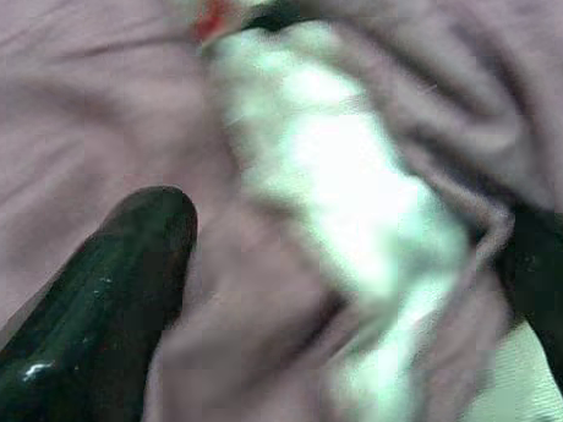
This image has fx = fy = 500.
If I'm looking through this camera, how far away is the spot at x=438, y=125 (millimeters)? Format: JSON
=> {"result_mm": 88}
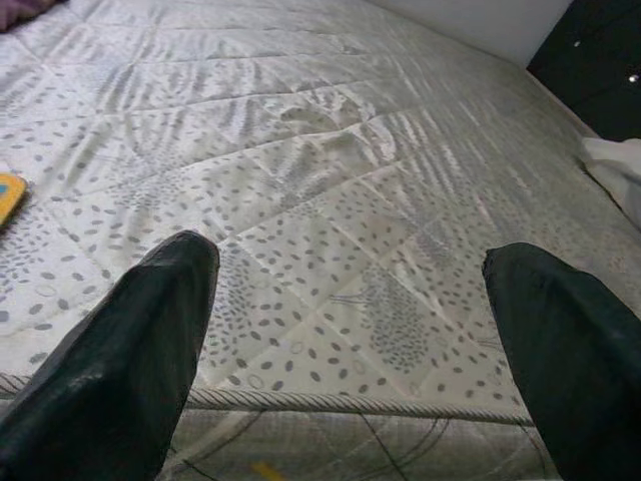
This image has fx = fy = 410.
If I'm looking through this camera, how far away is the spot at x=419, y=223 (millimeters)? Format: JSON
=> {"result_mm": 491}
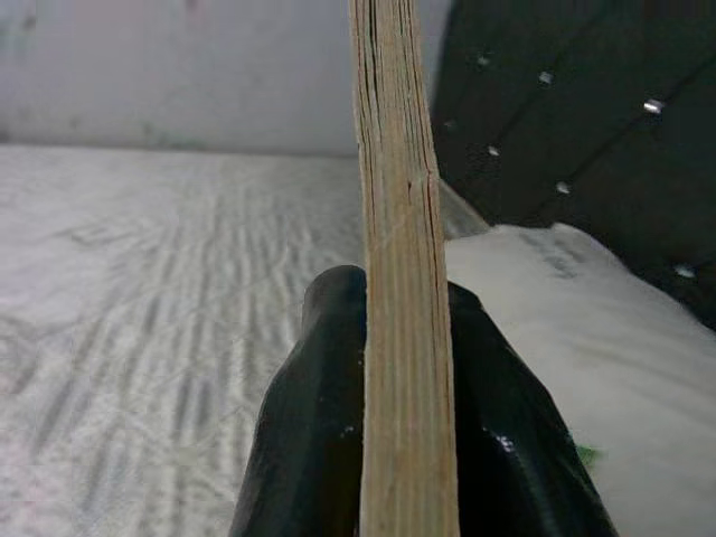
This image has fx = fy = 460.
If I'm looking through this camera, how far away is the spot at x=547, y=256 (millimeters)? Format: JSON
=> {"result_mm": 643}
